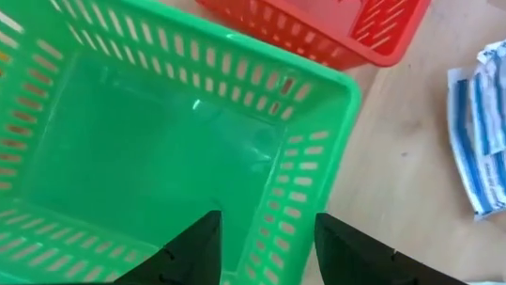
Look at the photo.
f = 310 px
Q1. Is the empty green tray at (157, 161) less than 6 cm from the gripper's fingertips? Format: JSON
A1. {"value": false}

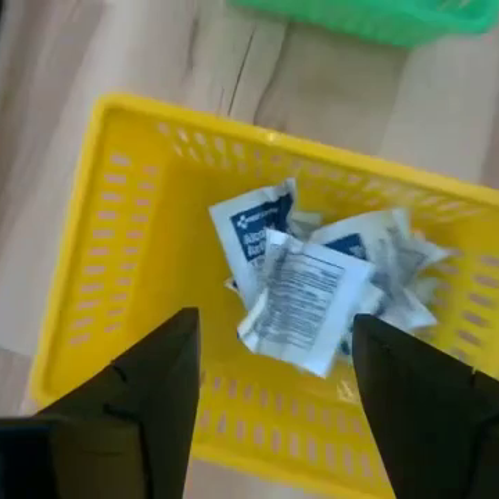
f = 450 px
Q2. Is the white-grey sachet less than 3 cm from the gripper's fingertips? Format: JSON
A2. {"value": false}

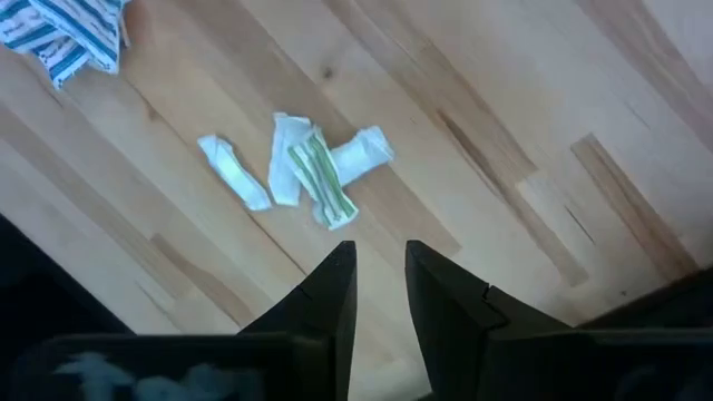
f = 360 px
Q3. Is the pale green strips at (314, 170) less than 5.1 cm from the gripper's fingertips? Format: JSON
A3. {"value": false}

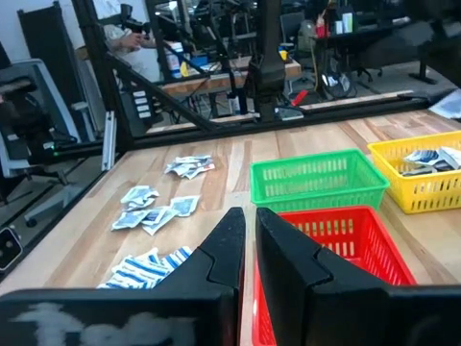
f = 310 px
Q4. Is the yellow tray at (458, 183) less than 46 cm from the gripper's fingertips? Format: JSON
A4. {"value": true}

